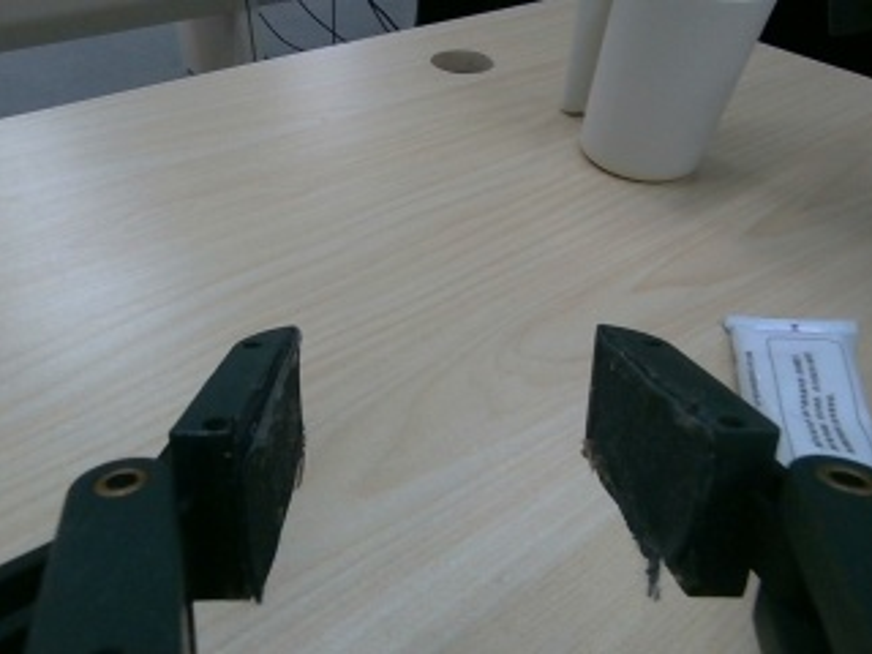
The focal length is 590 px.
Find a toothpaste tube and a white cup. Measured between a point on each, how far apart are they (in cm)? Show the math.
Toothpaste tube: pixel (797, 358), depth ≈ 22.1 cm
White cup: pixel (679, 42), depth ≈ 27.9 cm
Offset across the image ≈ 14.8 cm
Depth offset = 27.9 − 22.1 = 5.8 cm
Straight-line distance = √(offset across the image² + depth offset²) = √(14.8² + 5.8²) = 15.9 cm
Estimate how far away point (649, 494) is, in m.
0.084
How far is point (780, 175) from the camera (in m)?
0.350
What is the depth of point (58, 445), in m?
0.205
